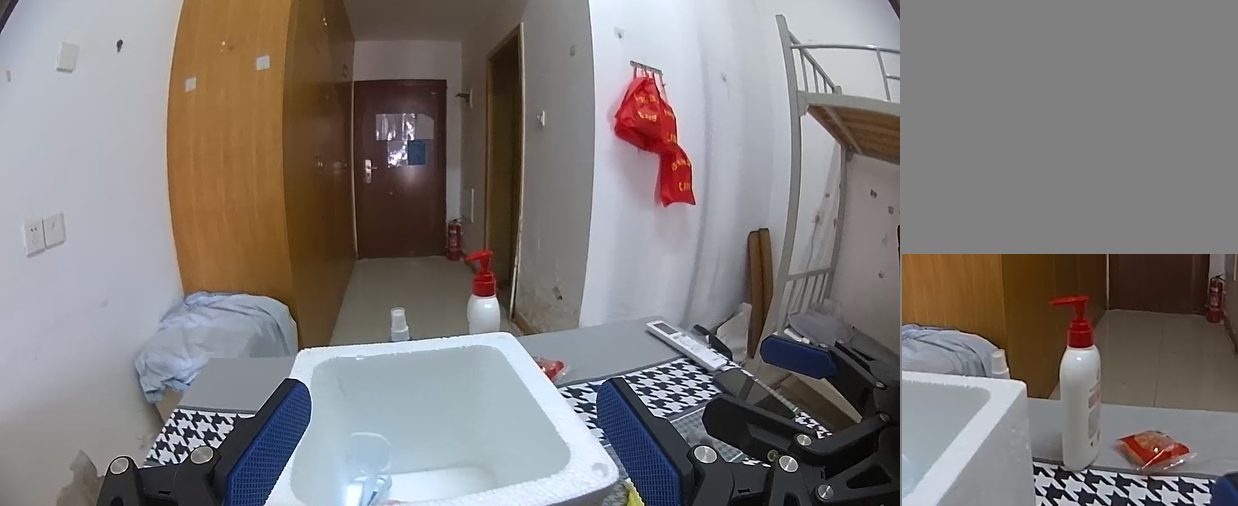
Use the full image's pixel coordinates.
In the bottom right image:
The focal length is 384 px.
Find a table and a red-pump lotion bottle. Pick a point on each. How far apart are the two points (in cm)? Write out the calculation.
Table: at (1227, 433), depth ~ 48.7 cm
Red-pump lotion bottle: at (1080, 401), depth ~ 40.6 cm
Gap across the image ~ 22.0 cm
Depth gap = 48.7 - 40.6 = 8.1 cm
Total distance = sqrt(gap across the image**2 + depth gap**2) = sqrt(22.0**2 + 8.1**2) = 23.4 cm
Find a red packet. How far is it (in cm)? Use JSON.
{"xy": [1155, 448], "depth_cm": 43.1}
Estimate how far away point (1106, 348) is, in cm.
294.6
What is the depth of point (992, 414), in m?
0.253
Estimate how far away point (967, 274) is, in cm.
151.8
